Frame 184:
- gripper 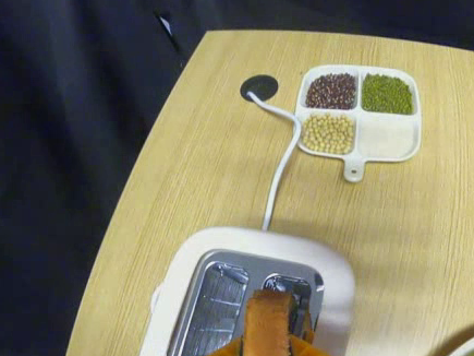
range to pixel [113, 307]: 411 mm
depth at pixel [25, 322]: 686 mm
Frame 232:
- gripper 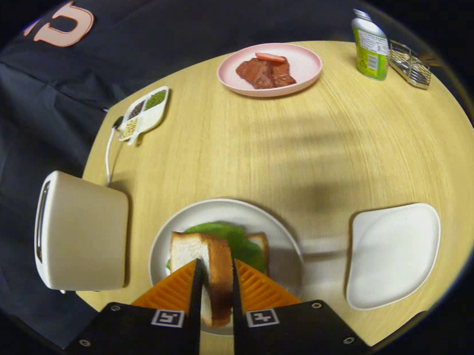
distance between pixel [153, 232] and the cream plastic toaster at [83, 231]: 120 mm
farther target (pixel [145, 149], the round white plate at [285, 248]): pixel [145, 149]
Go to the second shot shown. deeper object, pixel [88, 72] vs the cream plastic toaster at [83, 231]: pixel [88, 72]
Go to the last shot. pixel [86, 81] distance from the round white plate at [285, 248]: 1096 mm
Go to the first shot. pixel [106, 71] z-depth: 783 mm
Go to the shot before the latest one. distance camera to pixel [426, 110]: 436 mm
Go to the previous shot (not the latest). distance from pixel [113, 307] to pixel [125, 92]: 640 mm
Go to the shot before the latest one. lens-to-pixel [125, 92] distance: 861 mm
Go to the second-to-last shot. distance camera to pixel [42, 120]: 745 mm
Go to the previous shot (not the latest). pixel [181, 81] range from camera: 593 mm
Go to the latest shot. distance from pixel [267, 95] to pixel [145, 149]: 275 mm
